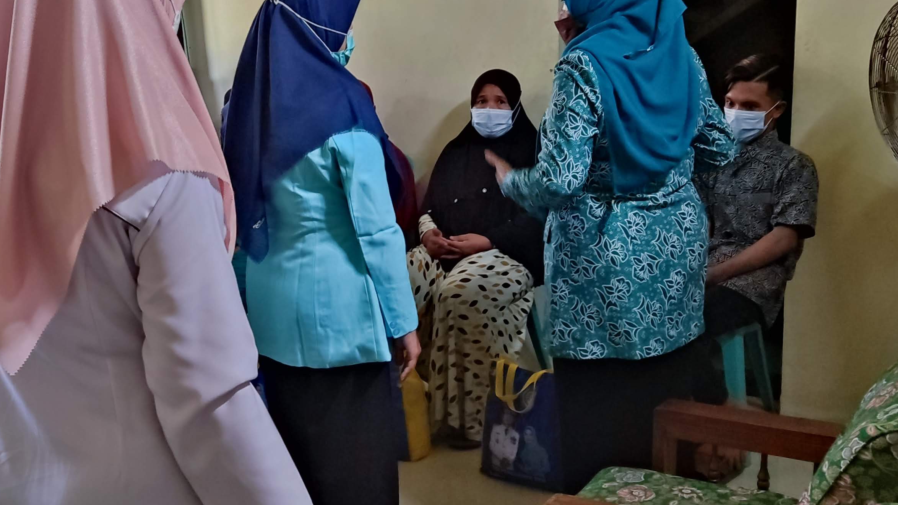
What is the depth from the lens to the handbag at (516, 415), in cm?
335.5
